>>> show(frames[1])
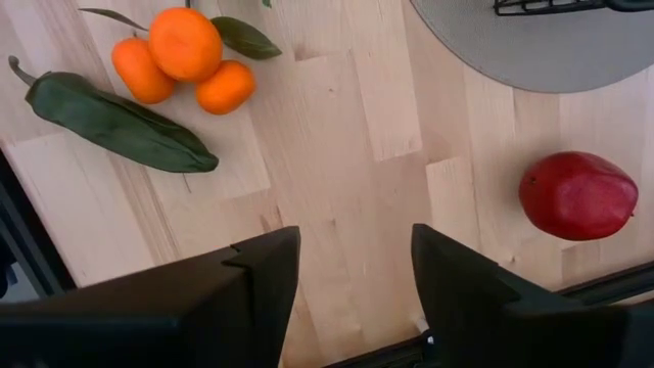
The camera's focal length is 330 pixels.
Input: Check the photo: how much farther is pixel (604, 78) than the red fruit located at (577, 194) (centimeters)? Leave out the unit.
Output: 4.1
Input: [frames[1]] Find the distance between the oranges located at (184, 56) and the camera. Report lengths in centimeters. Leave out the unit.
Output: 20.2
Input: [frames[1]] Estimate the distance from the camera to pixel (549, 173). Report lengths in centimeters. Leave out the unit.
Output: 28.4
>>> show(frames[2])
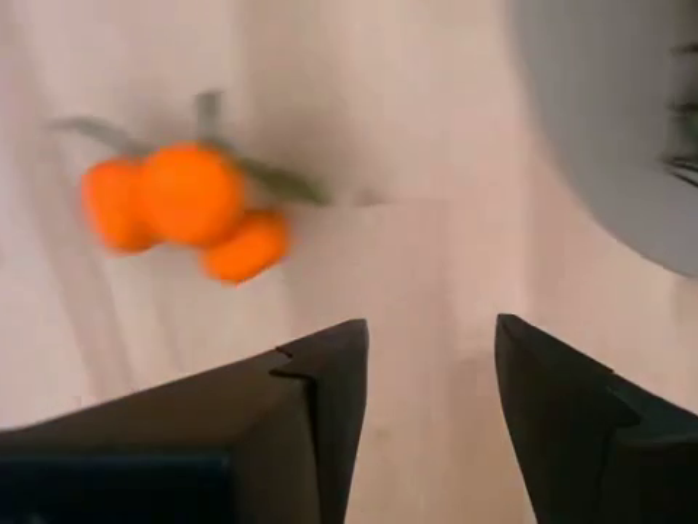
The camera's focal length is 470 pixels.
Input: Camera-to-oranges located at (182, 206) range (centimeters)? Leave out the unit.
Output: 19.4
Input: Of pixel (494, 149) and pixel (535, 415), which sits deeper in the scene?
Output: pixel (494, 149)
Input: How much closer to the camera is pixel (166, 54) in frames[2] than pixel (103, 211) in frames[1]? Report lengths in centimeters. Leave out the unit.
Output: 4.8
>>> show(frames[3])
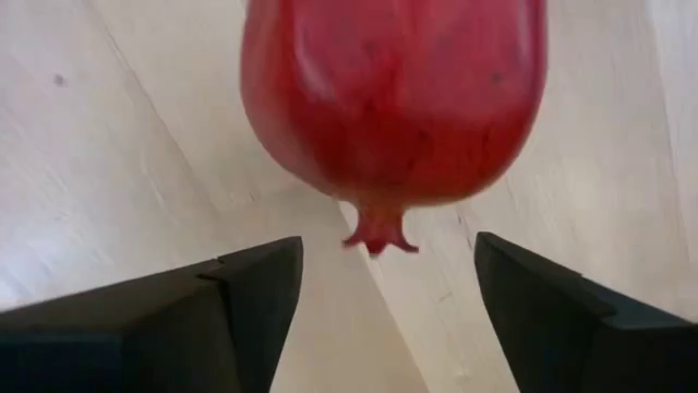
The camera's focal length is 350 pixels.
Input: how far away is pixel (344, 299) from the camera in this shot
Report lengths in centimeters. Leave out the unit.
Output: 16.7
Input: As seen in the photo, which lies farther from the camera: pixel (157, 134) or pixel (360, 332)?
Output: pixel (360, 332)
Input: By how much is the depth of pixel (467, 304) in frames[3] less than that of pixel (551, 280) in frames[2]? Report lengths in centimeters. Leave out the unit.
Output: 9.6
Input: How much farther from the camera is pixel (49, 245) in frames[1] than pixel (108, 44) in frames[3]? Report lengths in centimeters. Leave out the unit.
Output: 14.7
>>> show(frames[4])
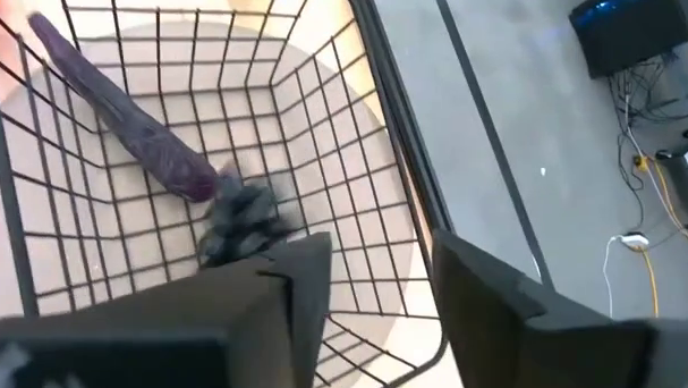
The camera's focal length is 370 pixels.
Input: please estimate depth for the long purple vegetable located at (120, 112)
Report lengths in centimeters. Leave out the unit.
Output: 26.0
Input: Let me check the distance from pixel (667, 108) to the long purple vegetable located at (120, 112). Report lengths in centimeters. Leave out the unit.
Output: 290.3
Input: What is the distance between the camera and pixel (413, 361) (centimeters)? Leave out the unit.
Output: 34.6
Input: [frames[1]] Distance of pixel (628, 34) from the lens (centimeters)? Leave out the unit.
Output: 30.0
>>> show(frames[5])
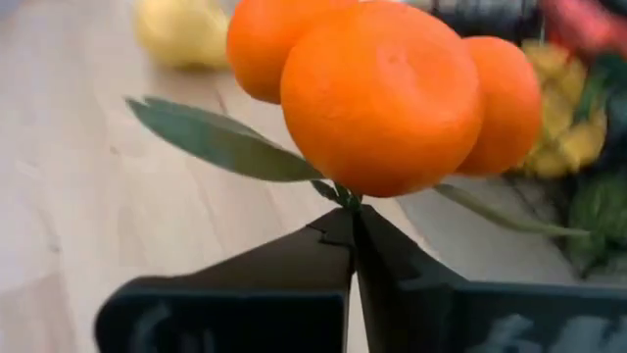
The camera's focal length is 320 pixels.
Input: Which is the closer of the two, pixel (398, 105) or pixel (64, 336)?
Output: pixel (398, 105)
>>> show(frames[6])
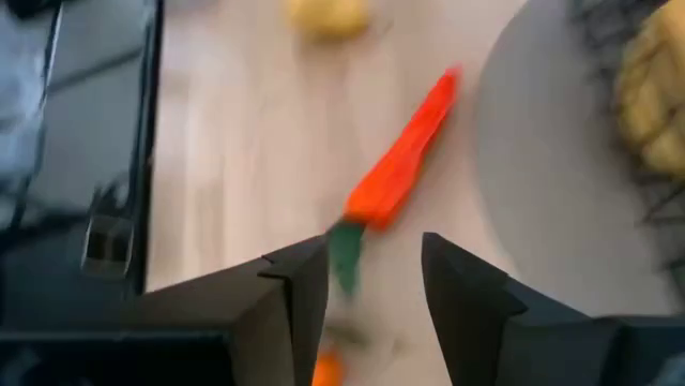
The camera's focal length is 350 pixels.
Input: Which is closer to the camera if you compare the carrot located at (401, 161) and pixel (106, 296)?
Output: carrot located at (401, 161)
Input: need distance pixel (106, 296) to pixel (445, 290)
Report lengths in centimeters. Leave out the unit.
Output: 38.2
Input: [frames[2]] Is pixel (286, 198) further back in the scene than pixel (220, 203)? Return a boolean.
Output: true
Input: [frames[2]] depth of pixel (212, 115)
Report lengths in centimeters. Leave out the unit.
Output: 23.6
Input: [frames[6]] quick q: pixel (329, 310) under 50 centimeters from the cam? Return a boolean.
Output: true
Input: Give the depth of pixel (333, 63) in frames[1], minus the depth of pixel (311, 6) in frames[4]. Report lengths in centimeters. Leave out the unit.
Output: -12.5
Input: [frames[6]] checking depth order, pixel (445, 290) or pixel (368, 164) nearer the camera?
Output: pixel (445, 290)
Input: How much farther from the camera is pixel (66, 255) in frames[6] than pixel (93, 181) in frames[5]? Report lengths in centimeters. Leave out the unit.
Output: 16.2
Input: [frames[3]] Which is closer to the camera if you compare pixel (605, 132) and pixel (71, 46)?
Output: pixel (71, 46)
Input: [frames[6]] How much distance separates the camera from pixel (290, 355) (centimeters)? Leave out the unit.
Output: 6.3
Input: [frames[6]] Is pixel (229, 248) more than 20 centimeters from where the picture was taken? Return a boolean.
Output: true
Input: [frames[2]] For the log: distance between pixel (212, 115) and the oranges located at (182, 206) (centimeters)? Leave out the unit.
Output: 6.5
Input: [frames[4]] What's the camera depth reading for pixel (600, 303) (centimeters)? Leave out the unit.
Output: 173.4
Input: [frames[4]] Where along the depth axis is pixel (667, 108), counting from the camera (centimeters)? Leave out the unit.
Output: 219.5
